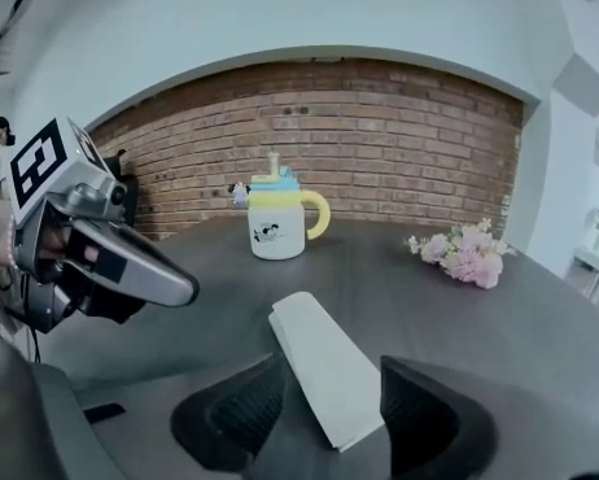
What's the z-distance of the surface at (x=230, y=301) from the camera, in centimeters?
27.9 centimeters

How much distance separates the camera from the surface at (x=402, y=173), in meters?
0.777 meters

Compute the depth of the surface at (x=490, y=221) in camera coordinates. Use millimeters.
721 millimeters

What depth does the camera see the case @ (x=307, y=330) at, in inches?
7.1 inches

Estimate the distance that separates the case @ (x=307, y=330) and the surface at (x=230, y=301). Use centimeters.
15.0 centimeters

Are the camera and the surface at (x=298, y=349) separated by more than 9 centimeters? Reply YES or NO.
YES

